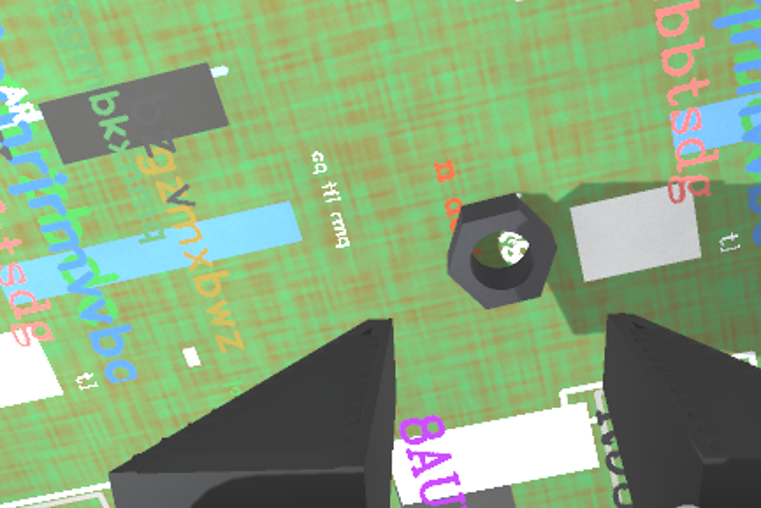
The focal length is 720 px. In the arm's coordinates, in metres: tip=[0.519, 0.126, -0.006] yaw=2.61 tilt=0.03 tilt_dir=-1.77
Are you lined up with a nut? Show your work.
Nut: pixel (510, 276)
Going straight down, the gripper lands at: (483, 227)
Gap right in the picture ≈ 0.007 m
Gap up in the picture ≈ -0.011 m
Picture right, in the arm's axes = (cos(yaw), sin(yaw)) = (cos(2.61), sin(2.61)) = (-0.862, 0.507)
Picture up, in the arm's axes = (-sin(yaw), cos(yaw)) = (-0.507, -0.862)
Move = gap right × picture right + gap up × picture up = 0.007 × (-0.862, 0.507) + (-0.011) × (-0.507, -0.862) = (0.000, 0.013) m
Goal = tip + move = (0.519, 0.126) + (0.000, 0.013) = (0.519, 0.139) m
Length of the move = √(0.000² + 0.013²) = 0.013 m
Lined up (within 0.02 m)? 0.013 < 0.02, so yes
